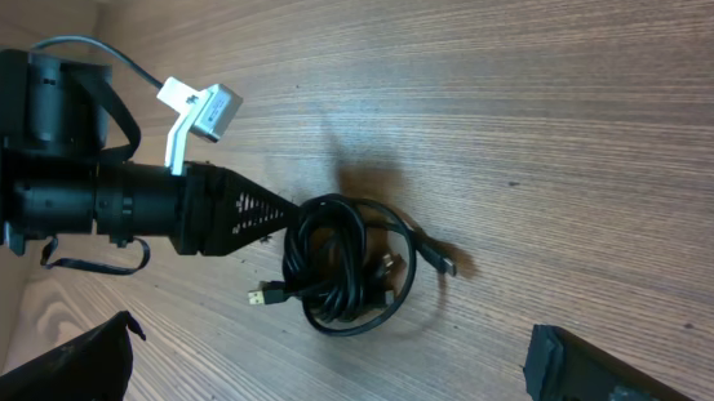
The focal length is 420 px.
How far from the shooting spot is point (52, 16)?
0.771 m

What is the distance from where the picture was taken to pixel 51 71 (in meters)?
0.242

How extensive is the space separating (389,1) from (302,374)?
1.178ft

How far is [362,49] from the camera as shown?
408 mm

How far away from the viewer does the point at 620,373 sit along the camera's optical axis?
0.073 m

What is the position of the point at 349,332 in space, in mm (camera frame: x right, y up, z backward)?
(-7, -108, -347)

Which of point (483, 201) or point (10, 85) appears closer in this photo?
point (10, 85)

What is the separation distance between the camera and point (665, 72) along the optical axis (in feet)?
0.872

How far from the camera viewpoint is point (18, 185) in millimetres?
253

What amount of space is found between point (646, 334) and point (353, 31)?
347 mm

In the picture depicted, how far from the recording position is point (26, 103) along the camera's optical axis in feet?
0.793

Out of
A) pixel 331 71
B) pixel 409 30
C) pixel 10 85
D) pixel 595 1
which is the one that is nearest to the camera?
pixel 10 85

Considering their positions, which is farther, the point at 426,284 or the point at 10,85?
the point at 426,284

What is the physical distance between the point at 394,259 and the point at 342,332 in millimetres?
74

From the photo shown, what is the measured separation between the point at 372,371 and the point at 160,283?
0.330m

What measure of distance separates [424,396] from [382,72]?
0.276 metres

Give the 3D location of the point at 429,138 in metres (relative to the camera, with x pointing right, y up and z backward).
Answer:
(0.060, 0.052, -0.351)

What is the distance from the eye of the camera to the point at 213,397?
441mm

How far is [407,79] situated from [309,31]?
0.152 m

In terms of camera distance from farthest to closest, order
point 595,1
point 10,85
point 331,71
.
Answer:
point 331,71
point 595,1
point 10,85

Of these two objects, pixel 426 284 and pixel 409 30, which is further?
pixel 409 30

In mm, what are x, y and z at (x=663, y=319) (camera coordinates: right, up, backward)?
(173, -67, -246)

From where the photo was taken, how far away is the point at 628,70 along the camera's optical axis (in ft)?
0.910
